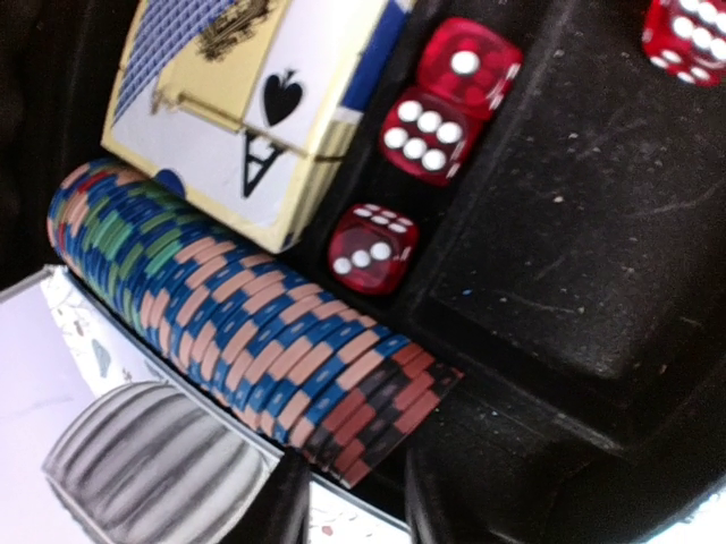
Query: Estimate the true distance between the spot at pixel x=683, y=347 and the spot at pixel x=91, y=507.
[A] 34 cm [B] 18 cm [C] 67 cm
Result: B
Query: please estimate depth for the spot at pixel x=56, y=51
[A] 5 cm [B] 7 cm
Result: B
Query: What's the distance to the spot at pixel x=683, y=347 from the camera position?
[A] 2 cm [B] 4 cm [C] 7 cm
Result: C
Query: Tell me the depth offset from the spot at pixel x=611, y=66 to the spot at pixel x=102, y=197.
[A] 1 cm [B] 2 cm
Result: B
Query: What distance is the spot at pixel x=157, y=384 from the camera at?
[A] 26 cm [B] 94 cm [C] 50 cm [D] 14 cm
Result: D
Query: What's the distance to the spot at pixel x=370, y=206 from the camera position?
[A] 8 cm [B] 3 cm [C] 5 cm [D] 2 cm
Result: A
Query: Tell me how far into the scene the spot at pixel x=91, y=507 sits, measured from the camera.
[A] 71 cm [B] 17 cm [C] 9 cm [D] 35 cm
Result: C
